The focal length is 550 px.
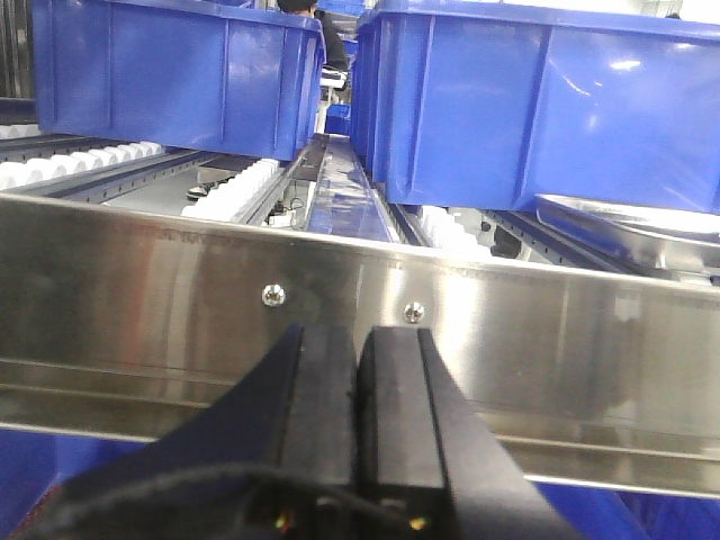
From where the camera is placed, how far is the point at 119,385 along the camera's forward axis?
8.82 inches

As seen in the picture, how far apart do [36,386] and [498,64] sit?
0.41 metres

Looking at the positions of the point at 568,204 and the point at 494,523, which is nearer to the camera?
the point at 494,523

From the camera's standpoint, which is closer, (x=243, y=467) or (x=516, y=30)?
(x=243, y=467)

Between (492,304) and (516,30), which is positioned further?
(516,30)

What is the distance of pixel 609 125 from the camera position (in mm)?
487

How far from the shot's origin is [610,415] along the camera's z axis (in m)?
0.23

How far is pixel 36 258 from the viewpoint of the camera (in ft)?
0.69

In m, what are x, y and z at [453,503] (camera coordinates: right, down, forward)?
(0.012, 0.030, 0.065)

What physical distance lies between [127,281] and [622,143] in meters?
0.44

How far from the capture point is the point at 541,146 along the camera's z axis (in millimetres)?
496

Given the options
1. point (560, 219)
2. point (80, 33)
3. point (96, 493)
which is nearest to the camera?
point (96, 493)

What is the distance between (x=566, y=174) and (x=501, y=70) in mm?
115

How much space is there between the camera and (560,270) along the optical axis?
21.5cm

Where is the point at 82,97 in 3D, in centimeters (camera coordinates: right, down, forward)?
(-31.6, -17.5, 66.4)

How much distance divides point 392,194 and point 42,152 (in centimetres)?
37.6

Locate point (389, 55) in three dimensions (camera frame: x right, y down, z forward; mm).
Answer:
(37, -168, 494)

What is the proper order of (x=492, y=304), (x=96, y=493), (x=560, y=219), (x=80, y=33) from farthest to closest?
(x=80, y=33), (x=560, y=219), (x=492, y=304), (x=96, y=493)

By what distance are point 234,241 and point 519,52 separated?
1.159 ft

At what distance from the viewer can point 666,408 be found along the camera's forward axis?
0.24m

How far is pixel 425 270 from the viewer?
0.701ft

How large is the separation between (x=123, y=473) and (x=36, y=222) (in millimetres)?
171

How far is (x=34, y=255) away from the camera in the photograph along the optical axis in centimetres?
20.8
